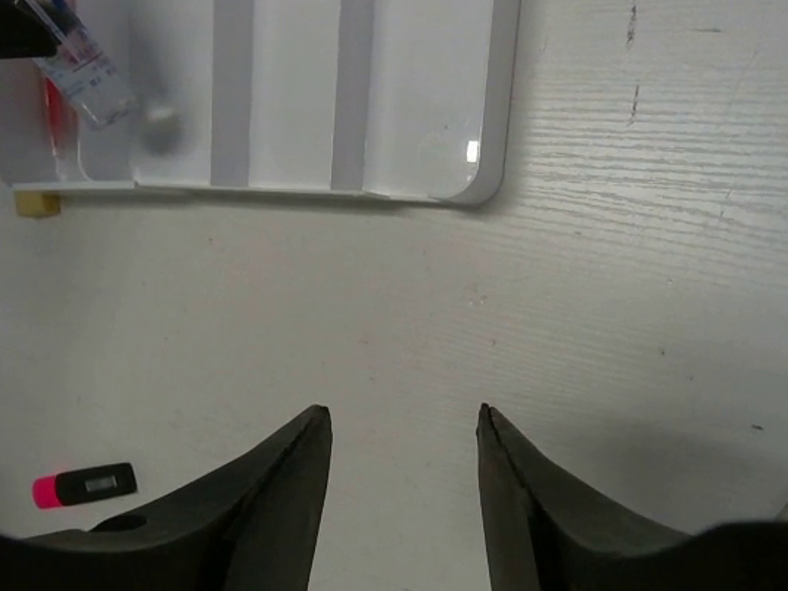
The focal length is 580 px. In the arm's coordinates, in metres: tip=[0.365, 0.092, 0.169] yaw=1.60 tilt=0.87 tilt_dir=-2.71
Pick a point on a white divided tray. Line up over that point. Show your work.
White divided tray: pixel (343, 95)
Spot straight below the gripper: (545, 360)
Offset right in the picture ≈ -0.103 m
Offset up in the picture ≈ 0.134 m
Picture right, in the arm's axes = (cos(yaw), sin(yaw)) = (cos(1.60), sin(1.60)) = (-0.029, 1.000)
Picture up, in the arm's axes = (-sin(yaw), cos(yaw)) = (-1.000, -0.029)
Move = offset right × picture right + offset up × picture up = -0.103 × (-0.029, 1.000) + 0.134 × (-1.000, -0.029) = (-0.131, -0.107) m
New position = tip + move = (0.365, 0.092) + (-0.131, -0.107) = (0.234, -0.015) m
Distance to move = √((-0.131)² + (-0.107)²) = 0.169 m
Lined up before moving (within 0.02 m)? 0.169 ≥ 0.02, so no
